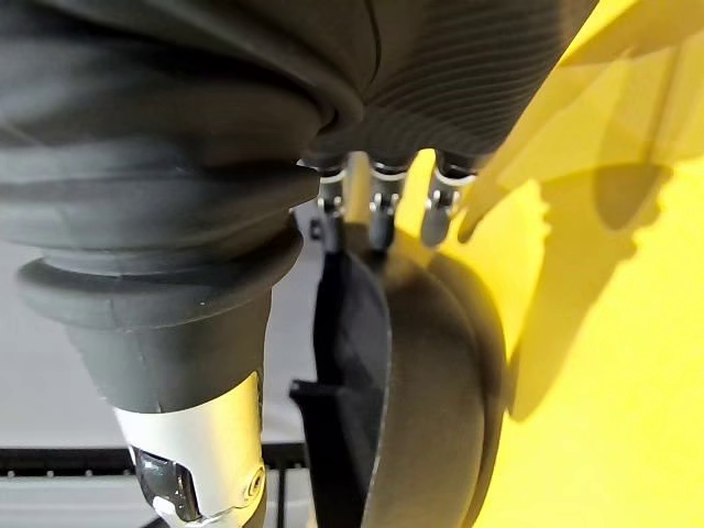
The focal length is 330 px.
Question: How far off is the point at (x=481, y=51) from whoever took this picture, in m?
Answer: About 0.062m.

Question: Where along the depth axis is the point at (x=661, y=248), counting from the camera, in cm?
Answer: Roughly 9.4cm.

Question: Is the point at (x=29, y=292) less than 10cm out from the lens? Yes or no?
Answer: Yes

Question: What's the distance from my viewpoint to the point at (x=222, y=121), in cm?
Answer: It's roughly 4.9cm from the lens.

